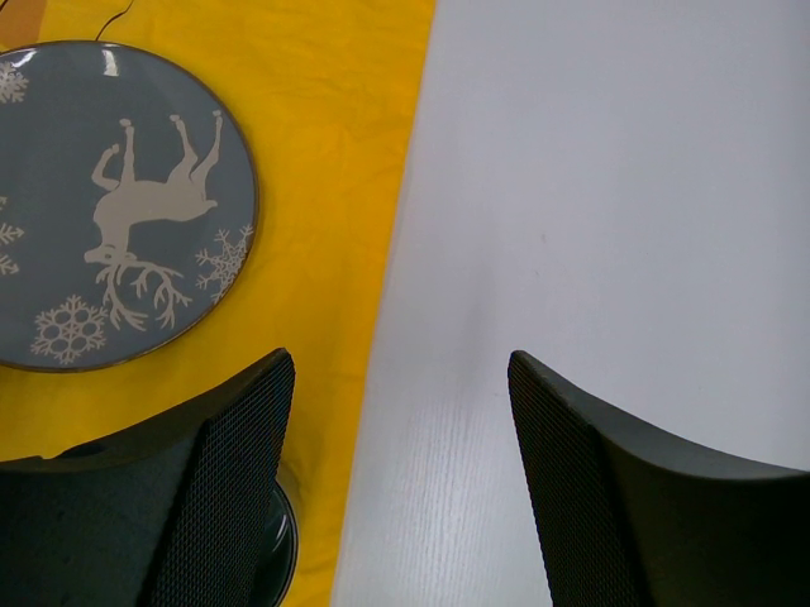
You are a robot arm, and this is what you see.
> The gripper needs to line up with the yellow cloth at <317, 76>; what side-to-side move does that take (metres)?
That's 0.063 m to the left.
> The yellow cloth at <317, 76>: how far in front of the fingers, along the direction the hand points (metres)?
Around 0.271 m to go.
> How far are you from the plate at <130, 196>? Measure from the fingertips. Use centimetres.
approx 26.0 cm
